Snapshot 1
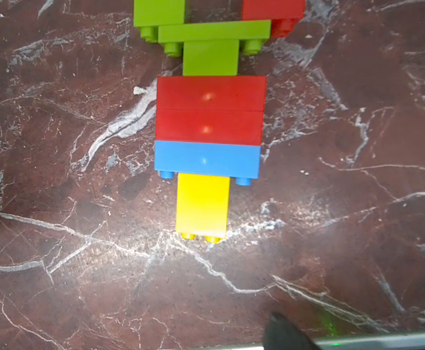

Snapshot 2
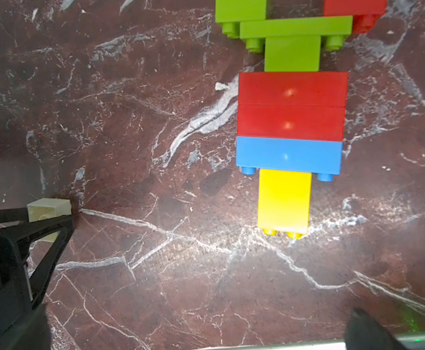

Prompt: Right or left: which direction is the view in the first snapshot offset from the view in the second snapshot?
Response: right

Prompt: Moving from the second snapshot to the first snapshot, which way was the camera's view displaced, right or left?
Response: right

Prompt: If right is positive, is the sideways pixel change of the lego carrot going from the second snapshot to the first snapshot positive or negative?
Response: negative

